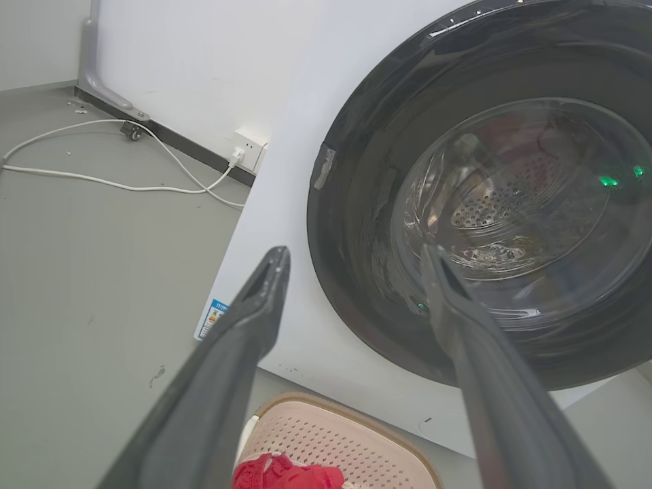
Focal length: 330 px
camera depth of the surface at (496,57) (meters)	0.283
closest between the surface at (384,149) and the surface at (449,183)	surface at (384,149)
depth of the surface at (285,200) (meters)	0.436
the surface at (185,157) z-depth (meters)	1.149
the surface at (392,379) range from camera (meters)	0.587
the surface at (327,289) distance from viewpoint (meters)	0.458
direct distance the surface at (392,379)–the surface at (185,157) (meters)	0.965
